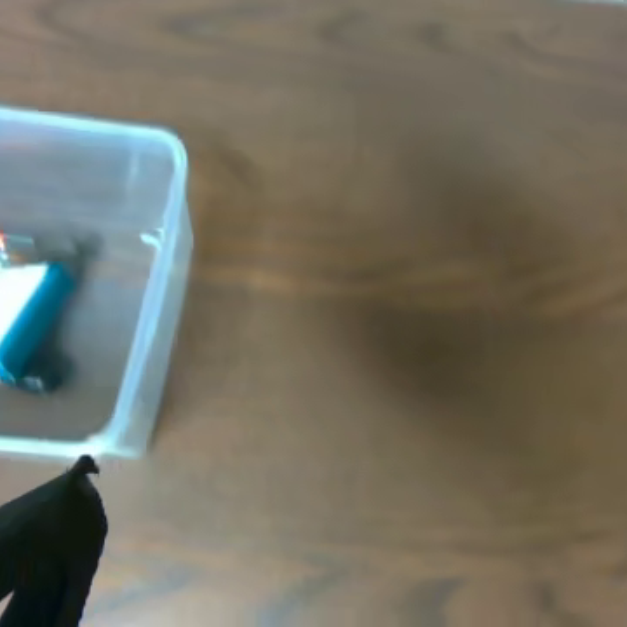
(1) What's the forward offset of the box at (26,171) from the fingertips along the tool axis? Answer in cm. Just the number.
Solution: 28.0
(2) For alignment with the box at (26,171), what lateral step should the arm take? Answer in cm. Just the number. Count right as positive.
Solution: -21.3
